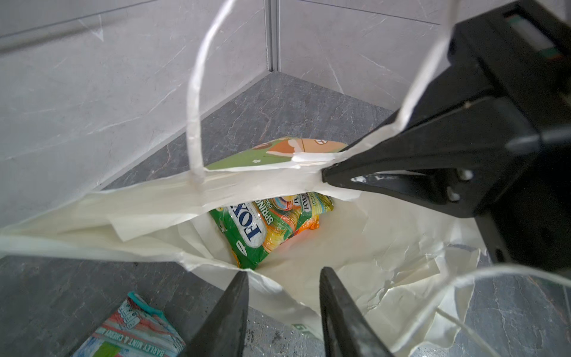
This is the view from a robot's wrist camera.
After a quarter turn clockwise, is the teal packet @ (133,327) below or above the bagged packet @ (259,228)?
Above

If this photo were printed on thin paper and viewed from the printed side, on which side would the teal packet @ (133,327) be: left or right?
Left

